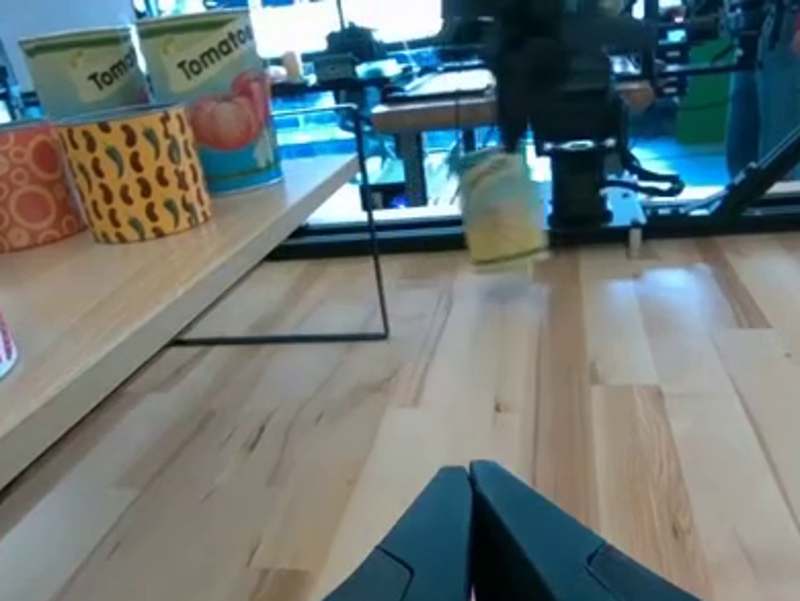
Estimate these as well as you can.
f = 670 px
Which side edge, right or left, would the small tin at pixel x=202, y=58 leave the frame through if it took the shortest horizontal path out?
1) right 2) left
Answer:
2
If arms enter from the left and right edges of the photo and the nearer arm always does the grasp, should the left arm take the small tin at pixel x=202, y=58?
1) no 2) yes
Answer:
2
